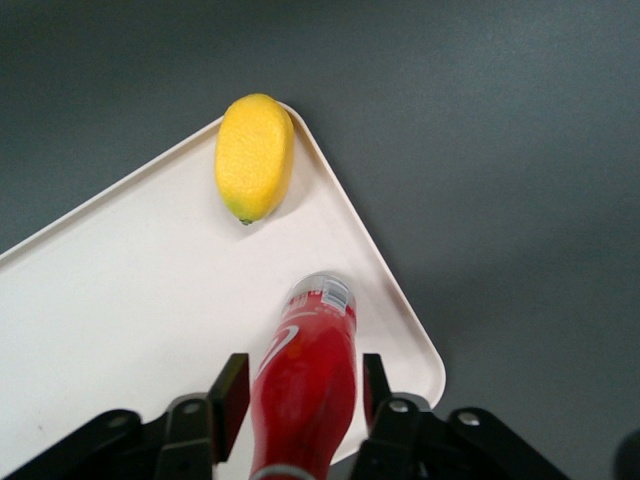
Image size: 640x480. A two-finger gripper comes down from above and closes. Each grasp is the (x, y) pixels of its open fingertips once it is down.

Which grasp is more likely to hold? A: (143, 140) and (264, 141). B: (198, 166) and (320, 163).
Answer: B

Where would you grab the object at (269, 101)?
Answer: [[209, 161], [309, 166]]

